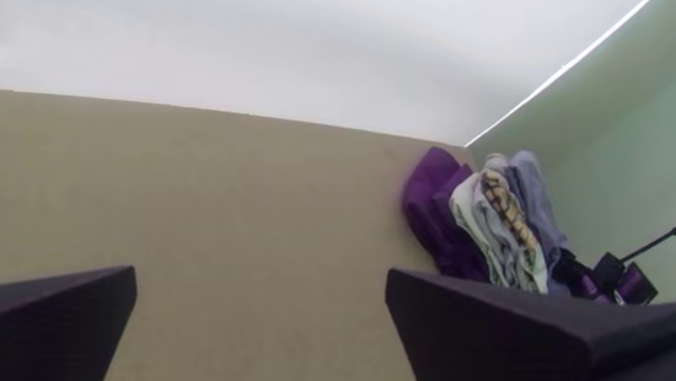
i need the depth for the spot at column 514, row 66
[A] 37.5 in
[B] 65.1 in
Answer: A
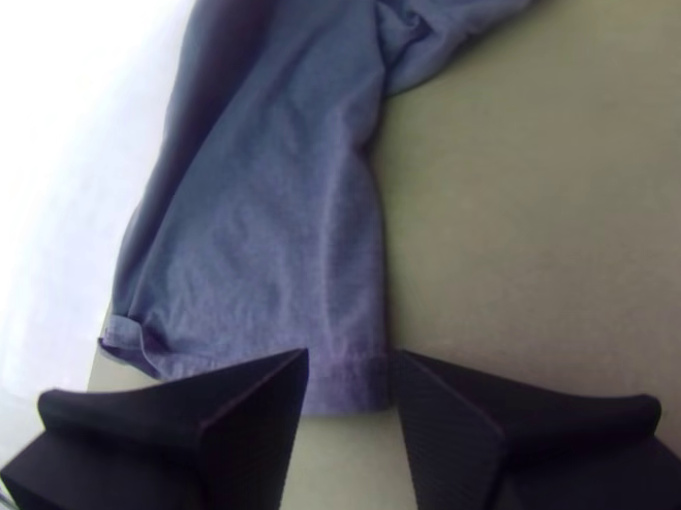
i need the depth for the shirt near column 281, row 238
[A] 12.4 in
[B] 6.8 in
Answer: B
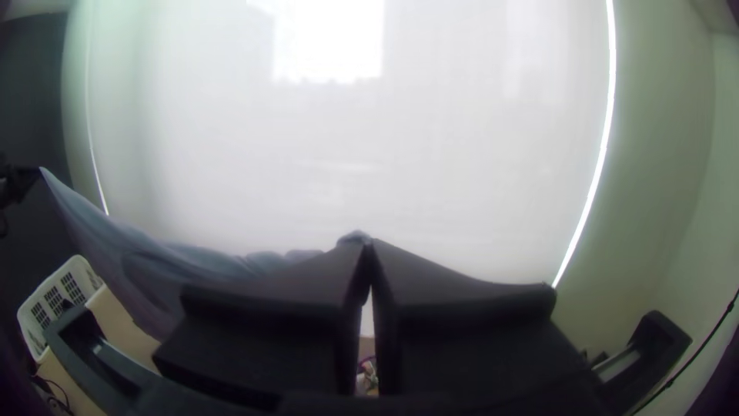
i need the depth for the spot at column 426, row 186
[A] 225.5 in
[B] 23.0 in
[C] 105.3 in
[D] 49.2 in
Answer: B
